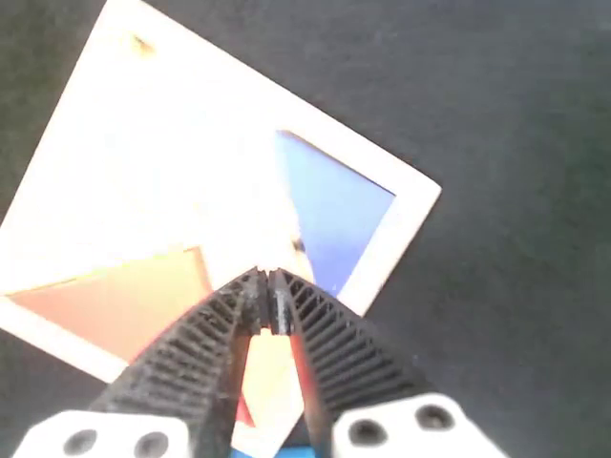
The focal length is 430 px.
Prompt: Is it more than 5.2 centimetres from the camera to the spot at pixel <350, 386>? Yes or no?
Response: yes

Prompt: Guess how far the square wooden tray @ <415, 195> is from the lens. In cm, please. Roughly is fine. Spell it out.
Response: fifteen centimetres

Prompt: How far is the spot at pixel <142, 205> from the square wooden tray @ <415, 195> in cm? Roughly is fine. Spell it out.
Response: ten centimetres

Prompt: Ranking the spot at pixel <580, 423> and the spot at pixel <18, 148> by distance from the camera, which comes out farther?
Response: the spot at pixel <580, 423>

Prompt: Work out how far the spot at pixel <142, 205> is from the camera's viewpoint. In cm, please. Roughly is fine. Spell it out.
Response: fifteen centimetres

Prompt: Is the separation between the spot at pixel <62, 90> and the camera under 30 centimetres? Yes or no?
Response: yes

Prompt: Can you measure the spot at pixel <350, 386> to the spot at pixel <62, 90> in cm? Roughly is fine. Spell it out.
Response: thirteen centimetres

